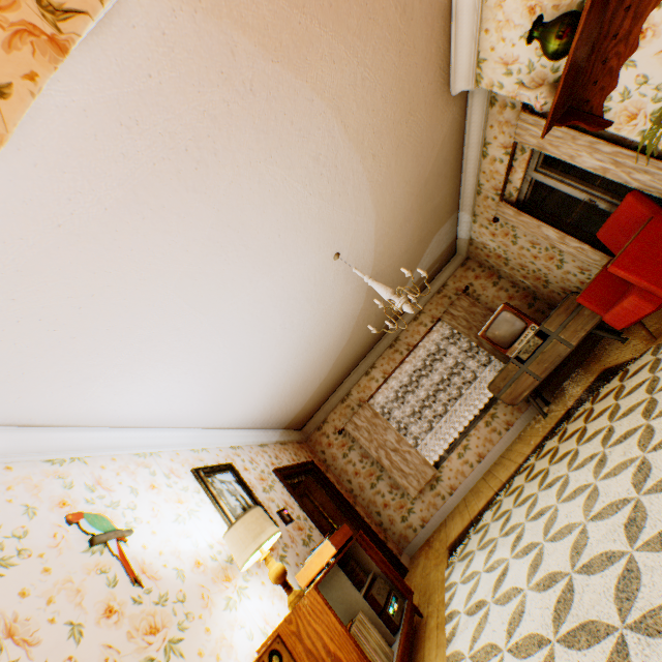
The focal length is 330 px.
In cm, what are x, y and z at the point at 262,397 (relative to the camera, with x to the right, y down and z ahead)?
(-105, 102, 505)

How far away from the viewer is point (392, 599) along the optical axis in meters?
3.24

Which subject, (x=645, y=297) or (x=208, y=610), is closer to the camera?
(x=208, y=610)

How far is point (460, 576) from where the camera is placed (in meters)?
3.29

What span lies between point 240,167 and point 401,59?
5.87 feet

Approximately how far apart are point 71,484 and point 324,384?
4525 mm

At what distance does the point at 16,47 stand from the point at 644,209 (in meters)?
4.80

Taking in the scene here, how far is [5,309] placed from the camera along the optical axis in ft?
6.39

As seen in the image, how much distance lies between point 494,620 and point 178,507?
269 centimetres

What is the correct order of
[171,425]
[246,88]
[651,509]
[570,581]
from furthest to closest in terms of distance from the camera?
[171,425], [246,88], [570,581], [651,509]

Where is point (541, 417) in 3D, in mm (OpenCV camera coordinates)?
(3565, 1463, 5605)

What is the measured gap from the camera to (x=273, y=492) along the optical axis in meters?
4.57

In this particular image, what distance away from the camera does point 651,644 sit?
119cm

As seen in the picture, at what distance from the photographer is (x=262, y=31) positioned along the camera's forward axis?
1.99 m

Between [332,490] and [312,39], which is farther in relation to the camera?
[332,490]

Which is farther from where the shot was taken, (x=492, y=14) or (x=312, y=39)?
(x=492, y=14)

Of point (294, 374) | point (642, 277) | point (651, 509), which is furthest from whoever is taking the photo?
point (294, 374)

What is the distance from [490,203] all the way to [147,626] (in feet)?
20.8

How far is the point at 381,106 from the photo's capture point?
10.0 ft

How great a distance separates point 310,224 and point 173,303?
60.4 inches

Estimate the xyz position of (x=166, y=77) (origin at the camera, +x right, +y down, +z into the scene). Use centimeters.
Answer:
(-90, -138, 180)

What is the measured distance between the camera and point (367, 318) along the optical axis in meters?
6.10

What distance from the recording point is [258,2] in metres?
1.89
